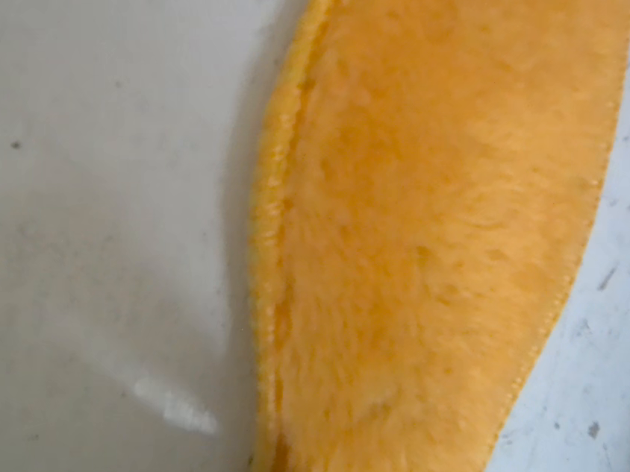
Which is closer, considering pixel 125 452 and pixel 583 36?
pixel 125 452

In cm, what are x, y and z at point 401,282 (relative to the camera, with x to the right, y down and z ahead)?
(1.6, 0.9, 10.1)

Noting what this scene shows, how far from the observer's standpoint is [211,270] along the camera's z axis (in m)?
0.087

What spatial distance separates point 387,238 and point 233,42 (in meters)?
0.043

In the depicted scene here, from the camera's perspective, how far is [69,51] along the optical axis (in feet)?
0.229

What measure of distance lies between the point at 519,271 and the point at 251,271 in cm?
6.1

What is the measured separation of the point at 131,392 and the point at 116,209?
3.1 cm

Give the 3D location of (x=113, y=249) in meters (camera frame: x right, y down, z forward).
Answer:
(-0.033, 0.002, 0.078)

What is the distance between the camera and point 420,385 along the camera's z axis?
10.8 cm

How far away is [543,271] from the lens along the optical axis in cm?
12.0

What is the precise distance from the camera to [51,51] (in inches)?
2.71

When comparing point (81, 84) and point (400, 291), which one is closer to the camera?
point (81, 84)

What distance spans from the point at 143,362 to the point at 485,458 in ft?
0.288

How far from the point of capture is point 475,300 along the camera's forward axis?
110 millimetres

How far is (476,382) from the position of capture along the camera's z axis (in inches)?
4.59

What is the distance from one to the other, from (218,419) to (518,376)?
7.4 centimetres

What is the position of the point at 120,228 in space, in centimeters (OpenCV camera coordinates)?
(-3.2, -0.1, 7.8)

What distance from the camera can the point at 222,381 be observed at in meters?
0.092

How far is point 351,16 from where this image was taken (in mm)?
87

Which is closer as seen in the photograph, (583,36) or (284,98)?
(284,98)

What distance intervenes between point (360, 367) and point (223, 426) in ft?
0.095
